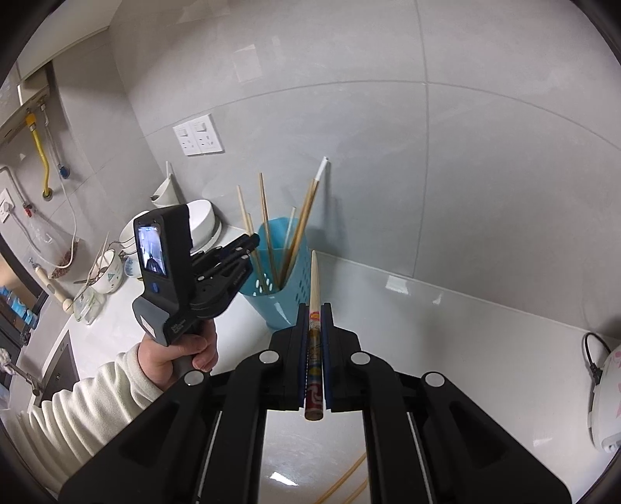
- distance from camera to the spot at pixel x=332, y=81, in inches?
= 9.2
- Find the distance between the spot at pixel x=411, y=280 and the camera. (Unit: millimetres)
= 419
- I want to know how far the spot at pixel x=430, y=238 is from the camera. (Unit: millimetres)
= 331
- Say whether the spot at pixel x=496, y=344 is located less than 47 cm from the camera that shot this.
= yes
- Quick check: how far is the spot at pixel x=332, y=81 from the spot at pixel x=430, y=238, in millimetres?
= 260
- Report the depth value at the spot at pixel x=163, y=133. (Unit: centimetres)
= 48.6
